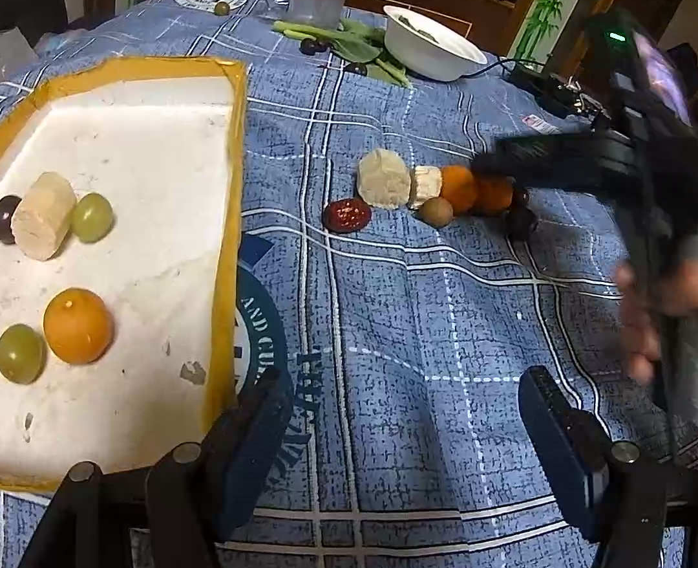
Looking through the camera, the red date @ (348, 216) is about 23.0 cm away.
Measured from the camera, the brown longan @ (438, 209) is 25.0 cm away.
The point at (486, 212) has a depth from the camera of 28.0 cm.
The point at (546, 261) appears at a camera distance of 26.8 cm.
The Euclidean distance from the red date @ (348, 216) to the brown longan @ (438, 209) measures 6.2 cm.
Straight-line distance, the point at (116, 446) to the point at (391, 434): 11.5 cm.
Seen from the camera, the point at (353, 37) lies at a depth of 43.8 cm.
